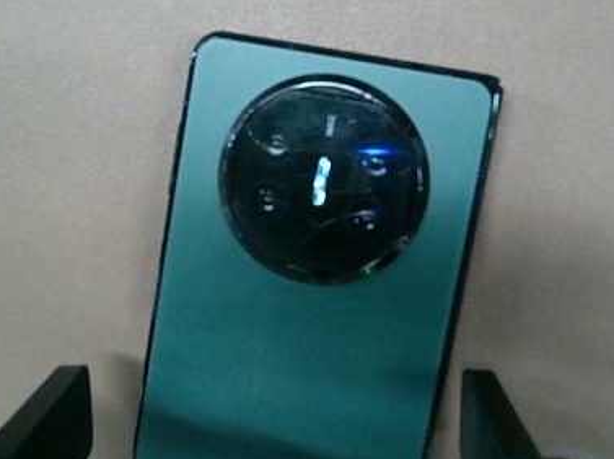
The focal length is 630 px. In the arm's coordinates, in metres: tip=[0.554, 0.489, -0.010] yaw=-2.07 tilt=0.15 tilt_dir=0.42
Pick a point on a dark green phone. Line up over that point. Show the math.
Dark green phone: at (315, 301)
Where the gripper would land: (281, 384)
Offset right in the image ≈ 0.011 m
Offset up in the image ≈ 0.025 m
Image right, in the arm's axes = (cos(yaw), sin(yaw)) = (cos(-2.07), sin(-2.07)) = (-0.479, -0.878)
Image up, in the arm's axes = (-sin(yaw), cos(yaw)) = (0.878, -0.479)
Move = offset right × image right + offset up × image up = 0.011 × (-0.479, -0.878) + 0.025 × (0.878, -0.479) = (0.017, -0.022) m
Goal = tip + move = (0.554, 0.489) + (0.017, -0.022) = (0.571, 0.467) m
Distance to move = √(0.017² + (-0.022)²) = 0.028 m
Lined up to begin with (within 0.02 m)? 0.028 ≥ 0.02, so no
